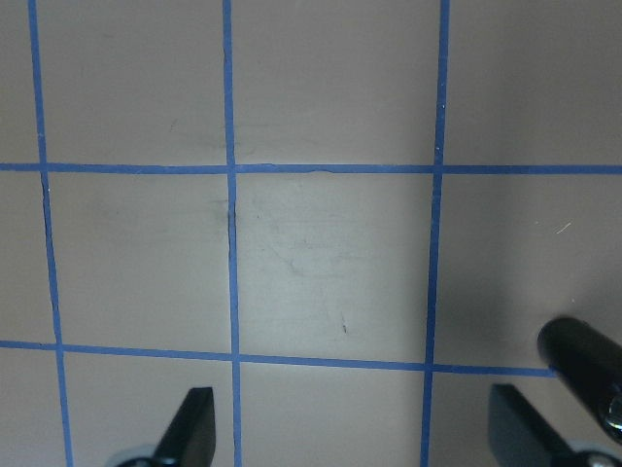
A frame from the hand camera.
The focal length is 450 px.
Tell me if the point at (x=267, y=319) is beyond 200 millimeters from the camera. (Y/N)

Y.

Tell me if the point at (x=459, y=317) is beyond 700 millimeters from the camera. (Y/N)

N.

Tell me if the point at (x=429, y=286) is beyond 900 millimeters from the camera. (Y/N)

N.

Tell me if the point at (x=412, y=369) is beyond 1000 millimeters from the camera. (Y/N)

N.

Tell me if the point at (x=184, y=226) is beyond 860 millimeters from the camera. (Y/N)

N.

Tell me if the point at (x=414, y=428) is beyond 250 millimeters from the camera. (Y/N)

Y.

